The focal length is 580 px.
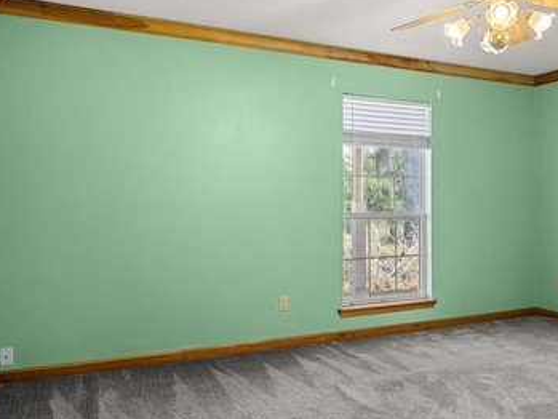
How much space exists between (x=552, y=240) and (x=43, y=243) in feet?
14.7

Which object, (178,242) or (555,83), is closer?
(178,242)

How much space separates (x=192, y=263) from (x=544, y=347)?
2.83m

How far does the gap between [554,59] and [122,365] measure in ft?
14.4

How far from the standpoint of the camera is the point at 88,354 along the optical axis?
13.7 feet

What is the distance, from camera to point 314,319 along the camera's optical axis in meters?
4.79

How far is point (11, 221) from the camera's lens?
402 centimetres

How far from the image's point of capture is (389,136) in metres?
5.09

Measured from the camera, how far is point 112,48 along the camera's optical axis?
4.23 metres

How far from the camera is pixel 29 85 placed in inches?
160

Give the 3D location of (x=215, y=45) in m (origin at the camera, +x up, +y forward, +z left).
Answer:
(1.25, 4.48, 0.47)

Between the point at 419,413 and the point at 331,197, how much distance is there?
2150 millimetres

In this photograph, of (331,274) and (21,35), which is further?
(331,274)

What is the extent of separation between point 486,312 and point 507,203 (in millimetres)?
1108

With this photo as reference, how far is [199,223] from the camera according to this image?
176 inches

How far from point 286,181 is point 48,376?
2.14m

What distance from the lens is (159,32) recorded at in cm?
431

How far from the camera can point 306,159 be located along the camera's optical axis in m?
4.76

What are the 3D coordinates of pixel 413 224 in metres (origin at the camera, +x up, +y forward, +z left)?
(-0.14, 5.26, -1.26)

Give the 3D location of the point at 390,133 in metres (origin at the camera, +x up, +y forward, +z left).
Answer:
(0.69, 5.10, -1.01)
